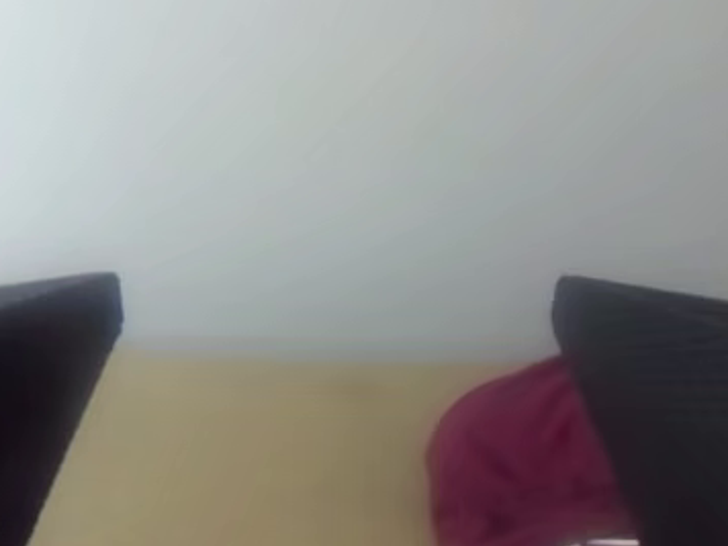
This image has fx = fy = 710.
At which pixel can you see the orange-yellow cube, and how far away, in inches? can't see any orange-yellow cube
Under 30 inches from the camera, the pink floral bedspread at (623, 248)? can't see any pink floral bedspread
